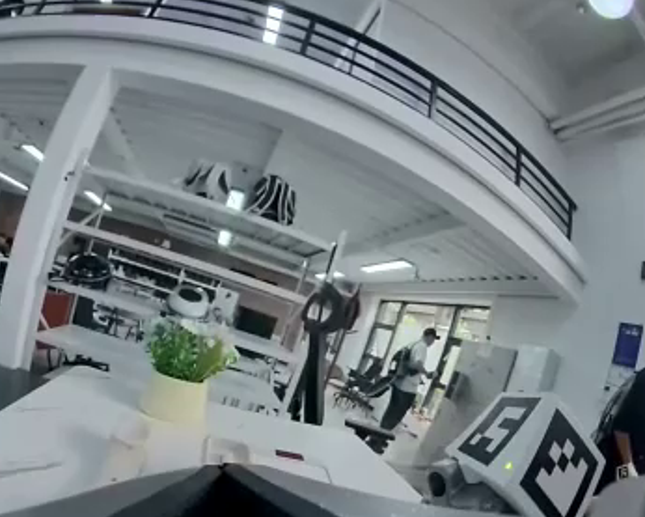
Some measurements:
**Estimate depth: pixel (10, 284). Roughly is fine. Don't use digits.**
Forty-four inches

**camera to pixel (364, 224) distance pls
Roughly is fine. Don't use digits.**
One hundred sixty-two inches

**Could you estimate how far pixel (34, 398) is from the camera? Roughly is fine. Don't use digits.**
Nine inches

